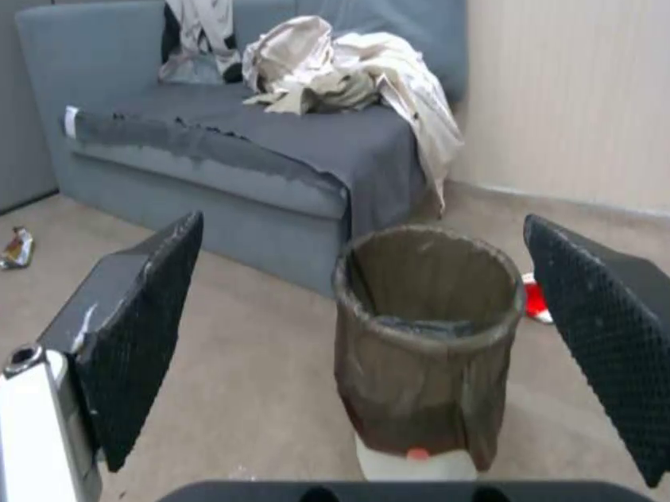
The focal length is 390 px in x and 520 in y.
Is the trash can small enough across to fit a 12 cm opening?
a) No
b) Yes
a)
